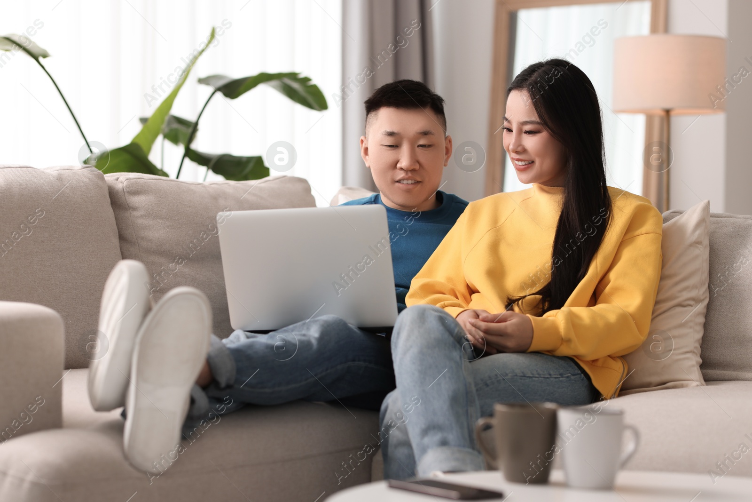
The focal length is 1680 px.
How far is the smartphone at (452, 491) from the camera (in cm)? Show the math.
Opposite edges: (390, 480), (495, 499)
Physical size parallel to the image plane ~ 13.8 cm
Size in pixels = sqrt((495 - 390)**2 + (499 - 480)**2) = 107 px
Distance = focal length * physical size / size in pixels = 1680 * 13.8 / 107 = 216.7 cm
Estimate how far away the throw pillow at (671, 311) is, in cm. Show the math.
Opposite edges: (676, 216), (666, 389)
Physical size parallel to the image plane ~ 30.1 cm
Size in pixels = sqrt((676 - 666)**2 + (389 - 216)**2) = 173 px
Distance = focal length * physical size / size in pixels = 1680 * 30.1 / 173 = 292.3 cm
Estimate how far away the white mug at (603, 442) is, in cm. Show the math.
Opposite edges: (598, 406), (598, 489)
Physical size parallel to the image plane ~ 10.9 cm
Size in pixels = 489 - 406 = 83 px
Distance = focal length * physical size / size in pixels = 1680 * 10.9 / 83 = 220.6 cm
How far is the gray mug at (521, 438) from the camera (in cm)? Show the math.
Opposite edges: (477, 442), (555, 442)
Physical size parallel to the image plane ~ 10.4 cm
Size in pixels = 555 - 477 = 78 px
Distance = focal length * physical size / size in pixels = 1680 * 10.4 / 78 = 224.0 cm
